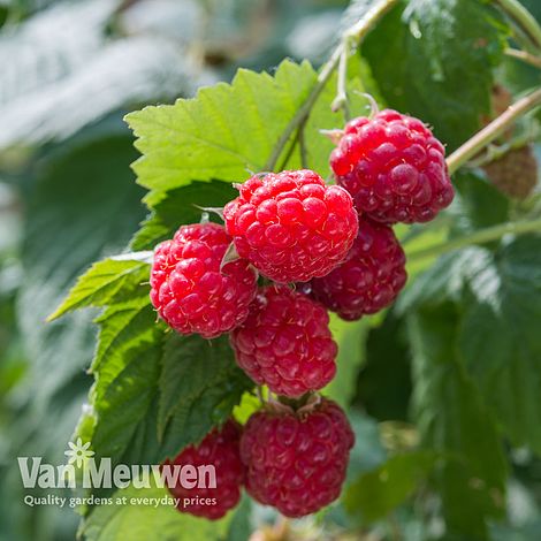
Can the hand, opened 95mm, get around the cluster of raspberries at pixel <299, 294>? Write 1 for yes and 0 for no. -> 1
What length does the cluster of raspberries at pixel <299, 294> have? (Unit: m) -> ~0.072m.
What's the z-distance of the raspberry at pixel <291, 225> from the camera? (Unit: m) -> ~0.242m.
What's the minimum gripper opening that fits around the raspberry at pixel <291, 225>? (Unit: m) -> ~0.021m.
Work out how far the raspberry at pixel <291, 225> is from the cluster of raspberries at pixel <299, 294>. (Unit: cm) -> ~2.1cm.
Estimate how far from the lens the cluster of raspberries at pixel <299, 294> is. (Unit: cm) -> ~26.0cm.
